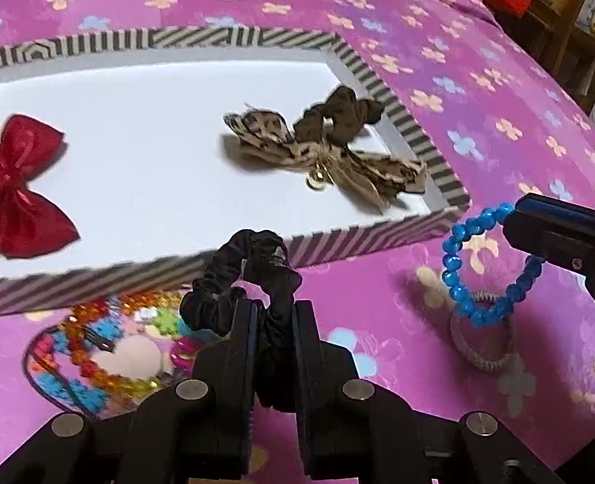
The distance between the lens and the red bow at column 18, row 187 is 19.7cm.
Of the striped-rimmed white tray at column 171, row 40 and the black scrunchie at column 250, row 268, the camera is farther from the striped-rimmed white tray.
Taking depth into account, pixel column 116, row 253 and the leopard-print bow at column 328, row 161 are 15.2cm apart.
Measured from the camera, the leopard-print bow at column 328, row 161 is 27.4cm away.
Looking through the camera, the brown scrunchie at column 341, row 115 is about 27.5cm away.
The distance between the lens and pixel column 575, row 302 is 28.6cm.
